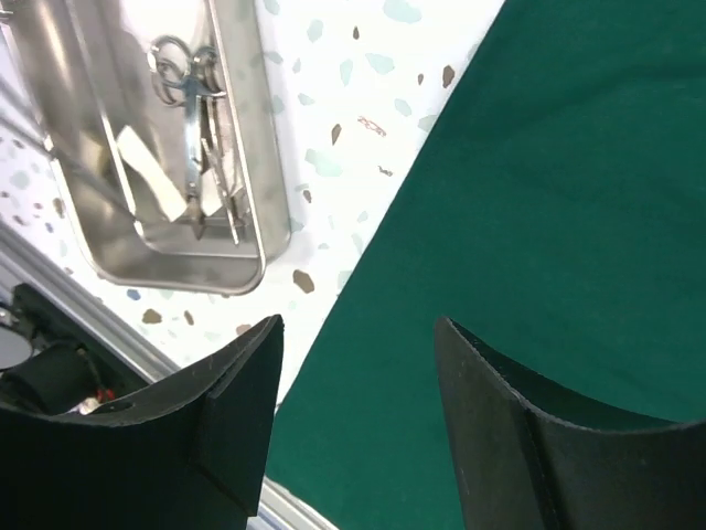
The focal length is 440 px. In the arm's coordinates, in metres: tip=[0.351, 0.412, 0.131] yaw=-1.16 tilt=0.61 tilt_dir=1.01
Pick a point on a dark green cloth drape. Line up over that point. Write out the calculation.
Dark green cloth drape: pixel (545, 221)
Going straight down, the gripper lands at: (435, 232)
Offset right in the image ≈ 0.058 m
Offset up in the image ≈ 0.013 m
Image right, in the arm's axes = (cos(yaw), sin(yaw)) = (cos(-1.16), sin(-1.16)) = (0.399, -0.917)
Image up, in the arm's axes = (-sin(yaw), cos(yaw)) = (0.917, 0.399)
Move = offset right · image right + offset up · image up = 0.058 · (0.399, -0.917) + 0.013 · (0.917, 0.399) = (0.035, -0.048) m
Target = tip + move = (0.351, 0.412) + (0.035, -0.048) = (0.386, 0.364) m
Distance to move = √(0.035² + (-0.048)²) = 0.059 m
Lined up before moving (within 0.02 m)? 0.059 ≥ 0.02, so no
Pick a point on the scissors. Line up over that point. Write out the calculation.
Scissors: pixel (194, 80)
Going straight down, the gripper lands at: (435, 232)
Offset right in the image ≈ -0.156 m
Offset up in the image ≈ 0.083 m
Image right, in the arm's axes = (cos(yaw), sin(yaw)) = (cos(-1.16), sin(-1.16)) = (0.399, -0.917)
Image up, in the arm's axes = (-sin(yaw), cos(yaw)) = (0.917, 0.399)
Move = offset right · image right + offset up · image up = -0.156 · (0.399, -0.917) + 0.083 · (0.917, 0.399) = (0.014, 0.176) m
Target = tip + move = (0.351, 0.412) + (0.014, 0.176) = (0.365, 0.588) m
Distance to move = √(0.014² + 0.176²) = 0.177 m
Lined up before moving (within 0.02 m)? 0.177 ≥ 0.02, so no
